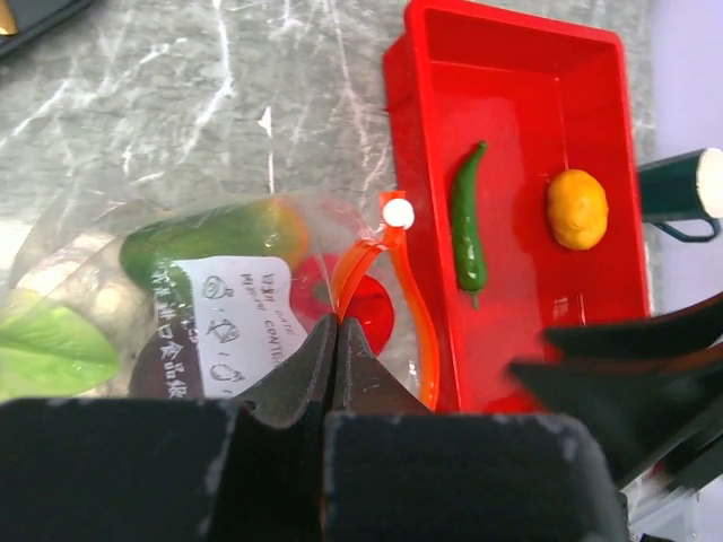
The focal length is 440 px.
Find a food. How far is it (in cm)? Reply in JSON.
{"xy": [576, 197], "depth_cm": 48.7}
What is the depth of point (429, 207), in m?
0.364
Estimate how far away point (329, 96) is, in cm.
39.9
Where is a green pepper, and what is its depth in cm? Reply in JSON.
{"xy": [470, 265], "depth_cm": 43.0}
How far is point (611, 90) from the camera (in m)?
0.489
